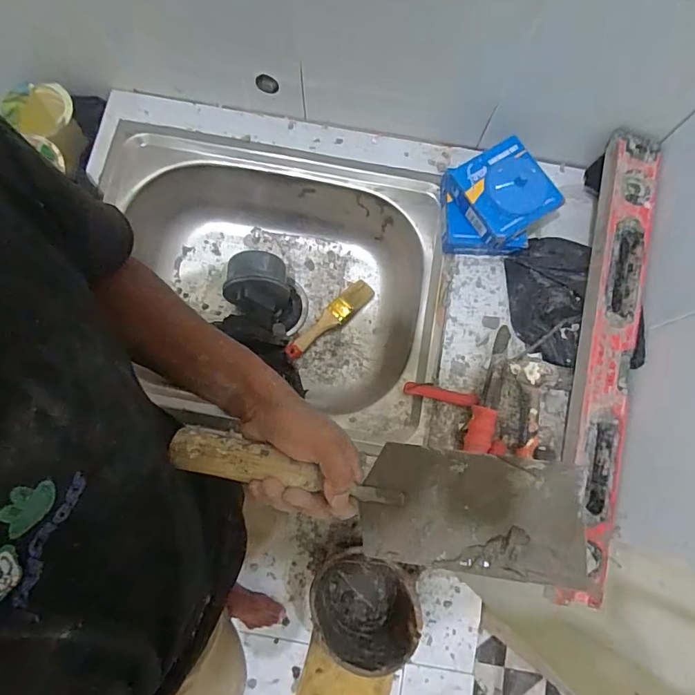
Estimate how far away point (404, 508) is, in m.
0.361
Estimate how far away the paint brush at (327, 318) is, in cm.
74.8
